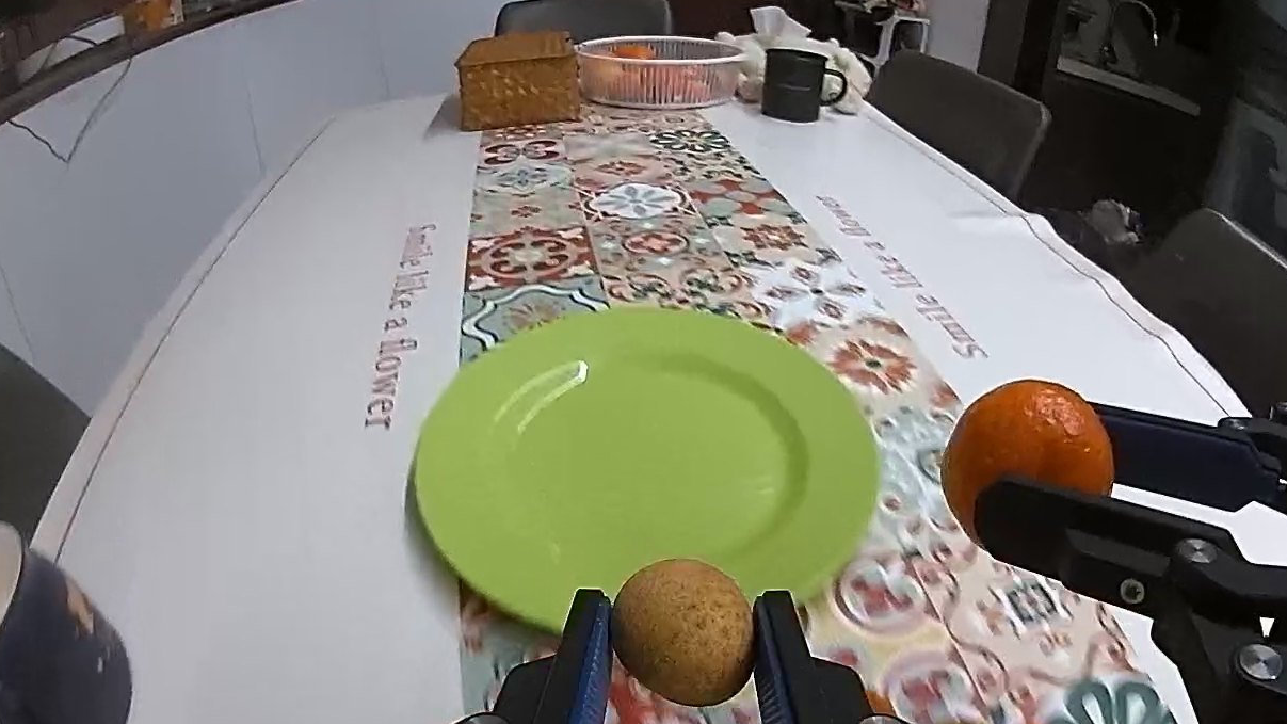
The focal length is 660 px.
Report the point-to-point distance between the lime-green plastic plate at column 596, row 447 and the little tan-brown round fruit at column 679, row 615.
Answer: 0.223 metres.
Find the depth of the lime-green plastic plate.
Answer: 0.327 metres.
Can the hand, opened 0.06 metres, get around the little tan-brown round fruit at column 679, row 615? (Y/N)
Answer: Y.
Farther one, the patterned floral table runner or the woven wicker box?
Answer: The woven wicker box.
